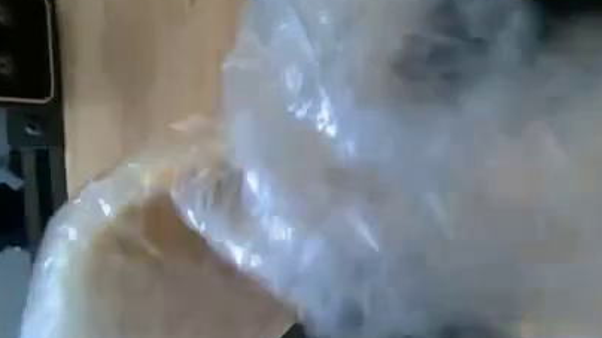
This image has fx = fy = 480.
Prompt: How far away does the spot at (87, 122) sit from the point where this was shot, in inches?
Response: 7.9 inches

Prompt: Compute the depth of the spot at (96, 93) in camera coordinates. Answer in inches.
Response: 7.9 inches

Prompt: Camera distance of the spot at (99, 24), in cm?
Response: 19.7 centimeters

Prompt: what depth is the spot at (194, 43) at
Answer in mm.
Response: 193 millimeters

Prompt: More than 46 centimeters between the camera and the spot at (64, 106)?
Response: No

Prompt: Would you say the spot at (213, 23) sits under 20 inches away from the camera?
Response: Yes

